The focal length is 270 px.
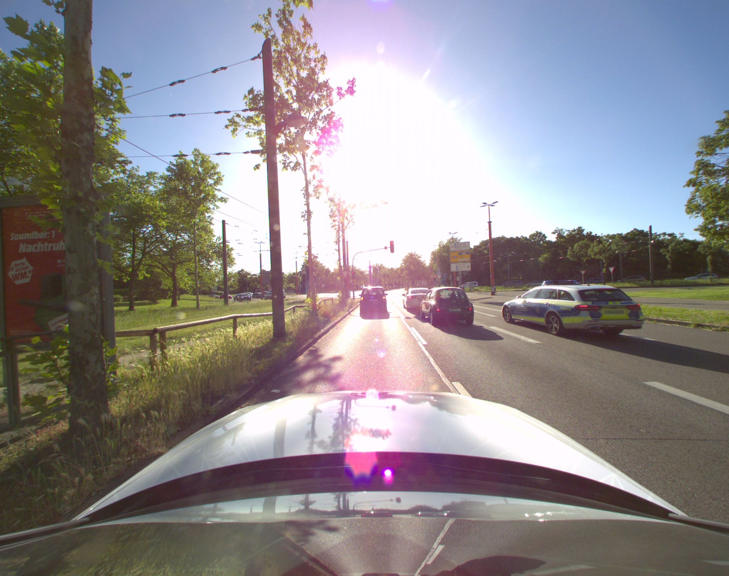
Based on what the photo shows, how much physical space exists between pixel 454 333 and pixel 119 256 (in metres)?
8.36

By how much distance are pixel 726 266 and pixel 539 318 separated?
81.5 m

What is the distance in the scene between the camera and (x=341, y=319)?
13.1m

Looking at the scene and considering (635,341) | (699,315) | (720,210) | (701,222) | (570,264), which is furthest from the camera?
(570,264)

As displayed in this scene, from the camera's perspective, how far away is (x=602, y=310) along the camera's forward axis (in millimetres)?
6386

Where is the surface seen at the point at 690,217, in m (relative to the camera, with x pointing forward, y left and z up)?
(18.19, -21.39, 4.51)

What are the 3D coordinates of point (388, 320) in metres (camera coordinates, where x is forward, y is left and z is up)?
(12.68, -0.88, -1.56)

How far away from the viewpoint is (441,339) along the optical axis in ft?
26.1

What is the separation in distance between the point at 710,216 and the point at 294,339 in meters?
23.8

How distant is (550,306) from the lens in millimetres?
8319

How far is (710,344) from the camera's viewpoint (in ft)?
20.9

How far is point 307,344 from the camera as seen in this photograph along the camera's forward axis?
6934 mm

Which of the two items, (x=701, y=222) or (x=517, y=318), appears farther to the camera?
(x=701, y=222)

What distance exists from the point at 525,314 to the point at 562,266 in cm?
7328

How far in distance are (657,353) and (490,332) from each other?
3.87 meters

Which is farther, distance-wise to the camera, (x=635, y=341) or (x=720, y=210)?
(x=720, y=210)

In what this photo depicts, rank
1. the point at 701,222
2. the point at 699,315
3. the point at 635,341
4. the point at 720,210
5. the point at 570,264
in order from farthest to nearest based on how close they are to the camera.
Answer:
1. the point at 570,264
2. the point at 701,222
3. the point at 720,210
4. the point at 699,315
5. the point at 635,341

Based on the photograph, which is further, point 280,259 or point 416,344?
point 280,259

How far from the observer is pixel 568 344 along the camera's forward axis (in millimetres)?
6830

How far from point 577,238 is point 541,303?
3141 inches

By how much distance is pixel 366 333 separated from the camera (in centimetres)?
916

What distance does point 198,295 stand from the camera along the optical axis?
22411mm

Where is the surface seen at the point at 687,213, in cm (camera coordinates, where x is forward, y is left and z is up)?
(1733, -2022, 454)
